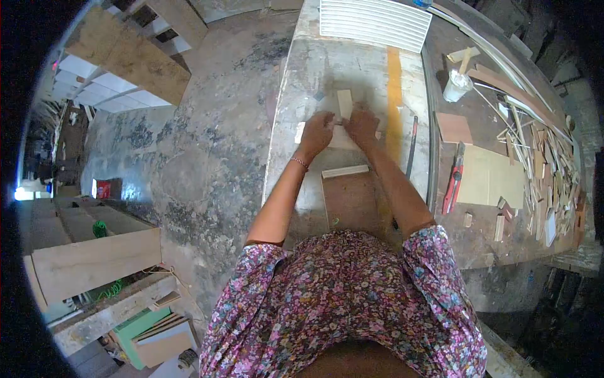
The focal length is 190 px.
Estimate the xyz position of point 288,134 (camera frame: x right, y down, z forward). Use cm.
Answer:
(-6.3, -15.9, 48.7)

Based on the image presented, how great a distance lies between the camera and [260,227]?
32.5 centimetres

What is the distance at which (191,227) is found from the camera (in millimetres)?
1423

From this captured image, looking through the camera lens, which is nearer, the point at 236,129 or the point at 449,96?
the point at 449,96

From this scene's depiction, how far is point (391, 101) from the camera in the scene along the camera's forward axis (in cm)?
46.6

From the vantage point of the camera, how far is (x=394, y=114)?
1.530 ft

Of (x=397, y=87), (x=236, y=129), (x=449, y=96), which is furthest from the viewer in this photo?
(x=236, y=129)

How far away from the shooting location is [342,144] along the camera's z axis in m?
0.482

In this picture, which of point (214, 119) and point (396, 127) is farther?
point (214, 119)

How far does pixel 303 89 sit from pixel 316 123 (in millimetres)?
206

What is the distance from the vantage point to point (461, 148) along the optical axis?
14.93 inches

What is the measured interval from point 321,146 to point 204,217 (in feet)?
4.640

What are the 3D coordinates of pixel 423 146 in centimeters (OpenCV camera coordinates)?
(30.6, -13.5, 46.0)

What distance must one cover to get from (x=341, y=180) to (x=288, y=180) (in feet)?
0.573

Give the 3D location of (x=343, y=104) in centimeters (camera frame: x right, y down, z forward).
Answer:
(8.2, -24.1, 46.7)

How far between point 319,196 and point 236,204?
1.087 metres

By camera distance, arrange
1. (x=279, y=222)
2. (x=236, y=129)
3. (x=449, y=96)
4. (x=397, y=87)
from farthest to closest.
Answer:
(x=236, y=129), (x=397, y=87), (x=449, y=96), (x=279, y=222)

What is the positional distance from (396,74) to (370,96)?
136 millimetres

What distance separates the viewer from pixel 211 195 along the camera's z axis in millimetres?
1387

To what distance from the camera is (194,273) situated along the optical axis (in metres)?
1.467

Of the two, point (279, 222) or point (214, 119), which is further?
point (214, 119)

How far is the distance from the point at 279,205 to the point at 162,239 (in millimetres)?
1939

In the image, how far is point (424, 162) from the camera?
18.12 inches
